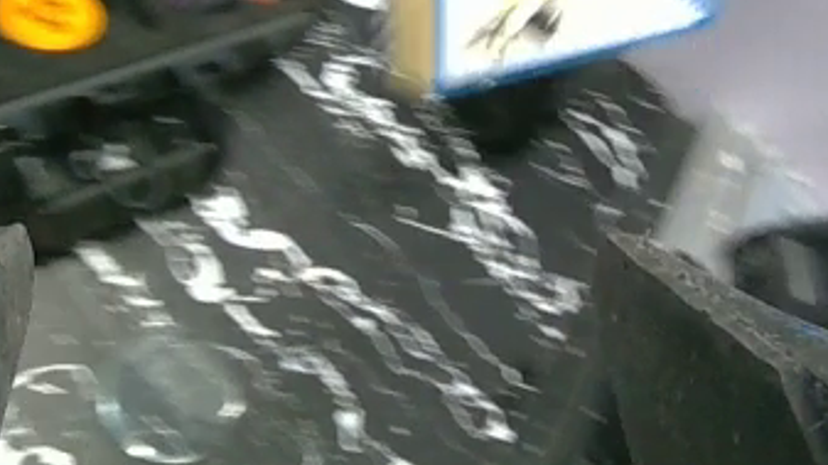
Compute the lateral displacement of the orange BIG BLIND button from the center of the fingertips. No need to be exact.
14 centimetres left

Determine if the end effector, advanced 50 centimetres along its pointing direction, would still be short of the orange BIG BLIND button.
no

